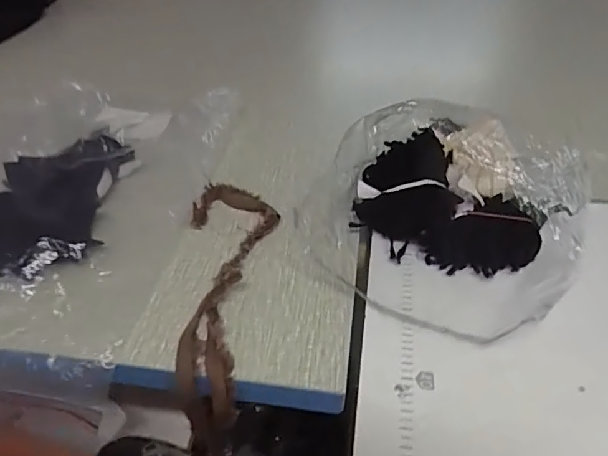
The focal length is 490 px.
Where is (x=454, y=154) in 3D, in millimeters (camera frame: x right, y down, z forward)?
(121, -59, 397)

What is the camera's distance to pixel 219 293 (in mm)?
317

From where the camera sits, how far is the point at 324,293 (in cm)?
33.2

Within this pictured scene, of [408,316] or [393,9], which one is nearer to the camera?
[408,316]

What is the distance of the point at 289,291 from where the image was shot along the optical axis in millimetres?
335

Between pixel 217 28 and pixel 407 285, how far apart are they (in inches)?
31.83

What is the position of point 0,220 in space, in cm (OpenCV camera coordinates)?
(-21.8, -0.6, 34.7)

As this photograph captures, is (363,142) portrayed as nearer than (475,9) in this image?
Yes

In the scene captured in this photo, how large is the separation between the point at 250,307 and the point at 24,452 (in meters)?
0.148

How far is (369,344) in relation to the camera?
11.91 inches

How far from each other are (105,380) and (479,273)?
0.820 ft

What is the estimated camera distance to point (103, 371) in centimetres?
29.6

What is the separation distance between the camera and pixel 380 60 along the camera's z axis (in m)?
0.991

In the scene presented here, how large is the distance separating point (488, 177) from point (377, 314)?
135 millimetres

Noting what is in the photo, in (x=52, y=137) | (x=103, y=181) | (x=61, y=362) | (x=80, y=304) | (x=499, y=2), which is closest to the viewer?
(x=61, y=362)

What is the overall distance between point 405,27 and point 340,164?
0.701 metres

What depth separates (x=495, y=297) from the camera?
0.314 metres

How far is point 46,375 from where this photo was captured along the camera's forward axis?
0.291m

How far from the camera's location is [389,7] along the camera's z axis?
90.4 centimetres

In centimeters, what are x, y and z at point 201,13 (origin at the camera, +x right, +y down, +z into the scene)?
(-19.8, -41.5, 94.1)

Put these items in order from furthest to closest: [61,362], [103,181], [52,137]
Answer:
[52,137] → [103,181] → [61,362]

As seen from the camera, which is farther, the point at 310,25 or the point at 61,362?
the point at 310,25

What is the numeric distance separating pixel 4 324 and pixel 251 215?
187 mm
